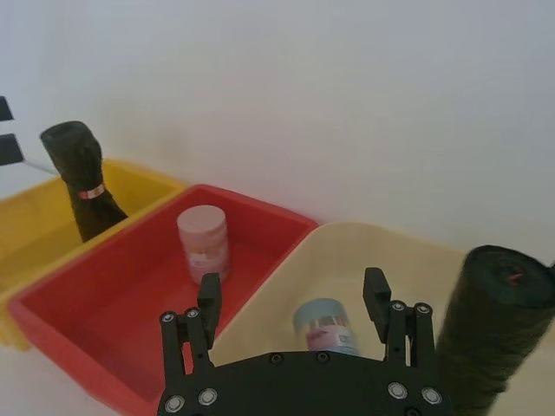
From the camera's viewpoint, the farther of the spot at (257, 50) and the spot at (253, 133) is the spot at (253, 133).
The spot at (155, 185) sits 45.5 centimetres from the camera.
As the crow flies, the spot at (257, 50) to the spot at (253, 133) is 8.8 centimetres.
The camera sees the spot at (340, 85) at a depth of 30.0 centimetres.
